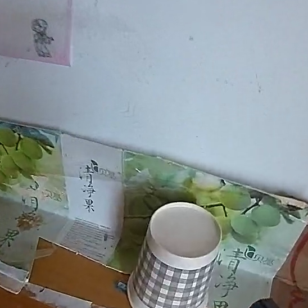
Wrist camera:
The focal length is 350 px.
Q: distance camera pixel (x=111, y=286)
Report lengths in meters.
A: About 0.284 m from the camera.
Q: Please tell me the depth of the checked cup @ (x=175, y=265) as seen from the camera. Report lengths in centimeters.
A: Approximately 22.1 cm.
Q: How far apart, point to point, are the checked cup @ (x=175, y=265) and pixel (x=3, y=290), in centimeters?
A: Just about 15.8 cm.
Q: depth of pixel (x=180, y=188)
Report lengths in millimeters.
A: Maybe 275 mm.
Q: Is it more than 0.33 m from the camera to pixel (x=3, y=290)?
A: Nope
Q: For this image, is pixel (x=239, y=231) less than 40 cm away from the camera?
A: Yep
